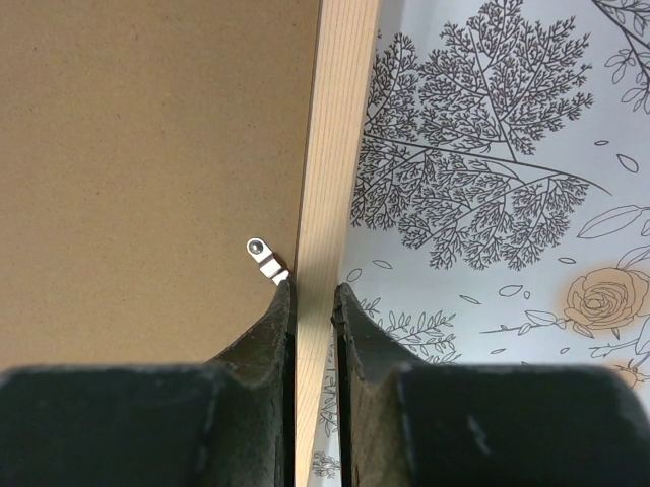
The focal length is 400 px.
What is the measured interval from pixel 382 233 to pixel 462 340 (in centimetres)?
5.7

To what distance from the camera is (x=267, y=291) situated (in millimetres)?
161

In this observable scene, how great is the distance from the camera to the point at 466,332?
16.0 cm

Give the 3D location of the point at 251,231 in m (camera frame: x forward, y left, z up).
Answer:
(0.150, 0.027, 0.005)

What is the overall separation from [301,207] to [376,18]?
0.061 meters

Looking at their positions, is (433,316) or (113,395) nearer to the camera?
(113,395)

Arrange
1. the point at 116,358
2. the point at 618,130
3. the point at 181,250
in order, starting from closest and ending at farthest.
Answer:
the point at 618,130 → the point at 181,250 → the point at 116,358

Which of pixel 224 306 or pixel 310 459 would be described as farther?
pixel 310 459

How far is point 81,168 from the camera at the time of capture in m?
0.145

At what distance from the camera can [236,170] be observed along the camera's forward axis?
141mm

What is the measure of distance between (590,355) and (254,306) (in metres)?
0.136

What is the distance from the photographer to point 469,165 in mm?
137

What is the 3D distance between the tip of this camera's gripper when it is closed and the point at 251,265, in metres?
0.029

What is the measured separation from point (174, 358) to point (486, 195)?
14.8 cm

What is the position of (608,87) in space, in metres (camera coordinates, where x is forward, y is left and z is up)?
(0.122, -0.088, 0.049)

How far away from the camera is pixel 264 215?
5.80 inches

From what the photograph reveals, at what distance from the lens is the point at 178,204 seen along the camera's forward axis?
0.148 m

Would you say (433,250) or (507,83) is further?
(433,250)

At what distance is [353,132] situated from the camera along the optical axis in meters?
0.120

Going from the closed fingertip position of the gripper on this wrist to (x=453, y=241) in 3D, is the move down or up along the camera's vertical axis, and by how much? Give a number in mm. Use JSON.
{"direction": "up", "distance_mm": 19}

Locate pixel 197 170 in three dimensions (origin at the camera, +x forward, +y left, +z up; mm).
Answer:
(142, 45, 27)

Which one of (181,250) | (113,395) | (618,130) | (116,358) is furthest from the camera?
(116,358)

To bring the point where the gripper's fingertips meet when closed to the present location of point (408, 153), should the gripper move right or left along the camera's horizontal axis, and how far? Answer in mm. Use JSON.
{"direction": "right", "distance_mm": 32}

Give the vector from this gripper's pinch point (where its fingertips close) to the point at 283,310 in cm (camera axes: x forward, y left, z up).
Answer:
(-3.7, 0.9, -0.1)

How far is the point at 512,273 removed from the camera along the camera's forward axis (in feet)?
0.487

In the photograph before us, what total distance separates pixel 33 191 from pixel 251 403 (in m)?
0.152

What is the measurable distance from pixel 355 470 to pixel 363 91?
97mm
